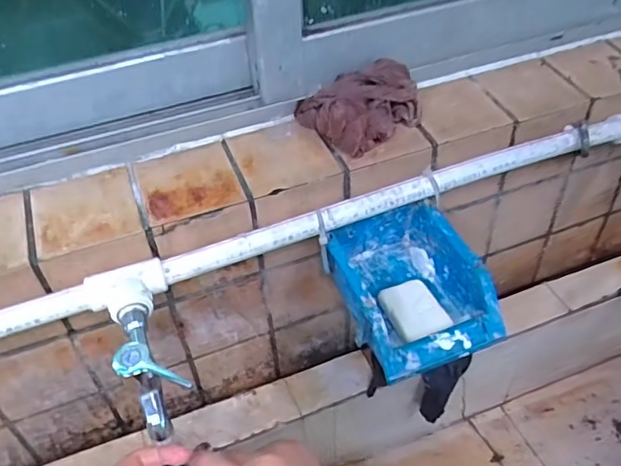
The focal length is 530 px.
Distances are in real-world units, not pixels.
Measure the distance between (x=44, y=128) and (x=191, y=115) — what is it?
15.5cm

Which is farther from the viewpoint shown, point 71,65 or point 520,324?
point 520,324

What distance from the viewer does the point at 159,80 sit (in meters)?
0.57

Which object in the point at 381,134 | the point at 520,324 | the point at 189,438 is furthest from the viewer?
the point at 520,324

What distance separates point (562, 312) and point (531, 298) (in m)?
0.04

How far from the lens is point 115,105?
0.57 m

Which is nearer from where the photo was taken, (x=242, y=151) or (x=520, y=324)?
(x=242, y=151)

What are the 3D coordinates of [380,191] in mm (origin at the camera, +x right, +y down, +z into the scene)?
(73, -43, 560)

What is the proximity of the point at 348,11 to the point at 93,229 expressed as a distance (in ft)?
1.15

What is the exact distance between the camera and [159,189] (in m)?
0.53

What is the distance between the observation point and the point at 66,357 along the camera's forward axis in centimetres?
55.2

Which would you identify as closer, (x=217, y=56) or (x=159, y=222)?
(x=159, y=222)

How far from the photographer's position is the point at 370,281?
1.981ft

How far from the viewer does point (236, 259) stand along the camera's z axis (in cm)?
52.4

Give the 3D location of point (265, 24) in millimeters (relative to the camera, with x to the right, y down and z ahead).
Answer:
(-46, -212, 535)

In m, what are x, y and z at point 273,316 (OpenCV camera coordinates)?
(-0.045, 0.102, 0.645)

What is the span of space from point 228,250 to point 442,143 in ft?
0.85

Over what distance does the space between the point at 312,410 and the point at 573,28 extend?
57.8cm

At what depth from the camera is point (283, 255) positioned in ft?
1.91

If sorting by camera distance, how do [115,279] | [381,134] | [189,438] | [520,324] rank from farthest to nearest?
1. [520,324]
2. [189,438]
3. [381,134]
4. [115,279]

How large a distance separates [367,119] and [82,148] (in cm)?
30.0

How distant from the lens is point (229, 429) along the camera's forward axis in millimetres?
631

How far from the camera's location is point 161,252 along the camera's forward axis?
1.690 feet
